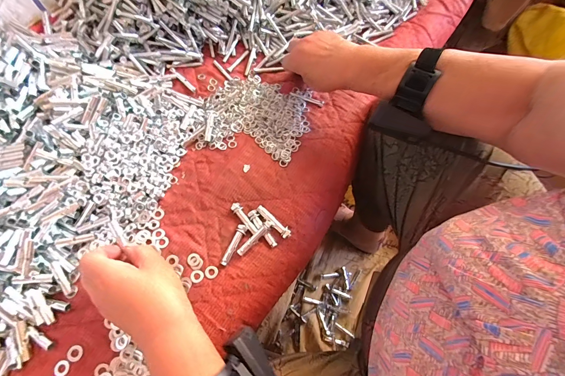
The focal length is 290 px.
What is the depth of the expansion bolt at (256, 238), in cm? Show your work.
Edges: (236, 252), (272, 238)
True size ≈ 5.1 cm
Size in pixels = √((272 - 236)² + (252 - 238)²) = 39 px
Distance = focal length × true size / size in pixels = 290 × 5.1 / 39 = 37.9 cm
